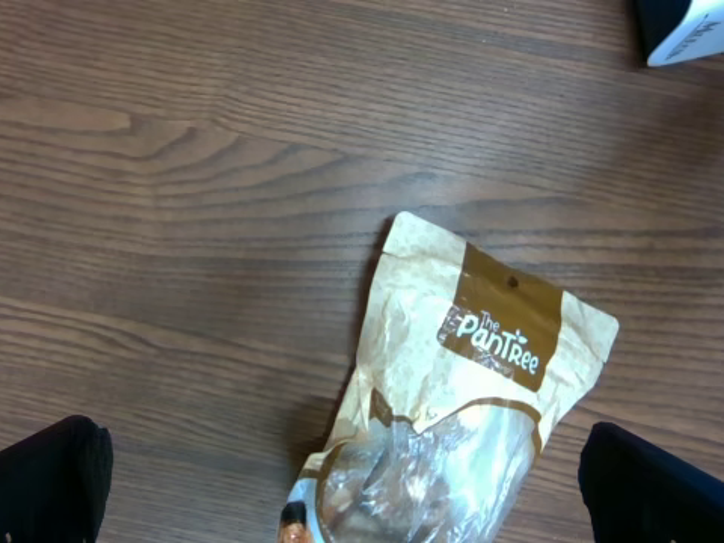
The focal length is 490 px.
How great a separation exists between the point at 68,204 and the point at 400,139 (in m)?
0.206

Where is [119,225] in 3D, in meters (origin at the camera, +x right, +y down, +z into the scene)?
(-0.148, -0.028, 0.290)

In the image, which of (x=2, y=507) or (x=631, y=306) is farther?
(x=631, y=306)

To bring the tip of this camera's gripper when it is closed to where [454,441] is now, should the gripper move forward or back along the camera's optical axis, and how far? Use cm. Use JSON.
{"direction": "forward", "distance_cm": 17.3}

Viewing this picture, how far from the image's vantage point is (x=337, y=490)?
26.3cm

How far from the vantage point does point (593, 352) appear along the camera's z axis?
0.990 ft

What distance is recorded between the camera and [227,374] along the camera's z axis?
294 millimetres

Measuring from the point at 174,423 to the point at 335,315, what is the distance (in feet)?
0.388

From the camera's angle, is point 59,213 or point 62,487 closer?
point 62,487

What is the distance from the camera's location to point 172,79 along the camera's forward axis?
0.956ft

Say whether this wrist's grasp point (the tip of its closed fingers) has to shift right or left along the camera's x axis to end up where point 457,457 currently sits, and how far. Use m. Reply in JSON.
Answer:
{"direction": "right", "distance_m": 0.058}

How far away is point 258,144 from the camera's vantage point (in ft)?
0.965

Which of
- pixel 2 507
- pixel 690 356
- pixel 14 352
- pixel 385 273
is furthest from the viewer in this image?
pixel 690 356

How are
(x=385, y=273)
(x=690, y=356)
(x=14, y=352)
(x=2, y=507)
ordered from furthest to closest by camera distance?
(x=690, y=356) > (x=14, y=352) > (x=385, y=273) > (x=2, y=507)

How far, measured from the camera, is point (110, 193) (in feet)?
0.950

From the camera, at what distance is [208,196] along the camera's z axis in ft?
0.960

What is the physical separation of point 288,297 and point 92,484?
0.204 meters

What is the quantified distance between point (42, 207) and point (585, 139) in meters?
0.334

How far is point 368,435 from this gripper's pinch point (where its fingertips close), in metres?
0.190

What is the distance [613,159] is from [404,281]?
155 mm

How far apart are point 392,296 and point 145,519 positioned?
0.206 m

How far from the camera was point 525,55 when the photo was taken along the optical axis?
0.993 ft

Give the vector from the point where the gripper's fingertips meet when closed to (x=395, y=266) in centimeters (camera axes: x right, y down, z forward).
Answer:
(2.4, -3.7, 17.0)

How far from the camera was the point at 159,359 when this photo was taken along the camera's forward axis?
29.2cm

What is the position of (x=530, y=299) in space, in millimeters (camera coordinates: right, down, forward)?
(95, 16, 282)

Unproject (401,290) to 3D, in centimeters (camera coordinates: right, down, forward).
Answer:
(2.1, 1.0, 26.2)

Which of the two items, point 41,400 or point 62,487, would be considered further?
point 41,400
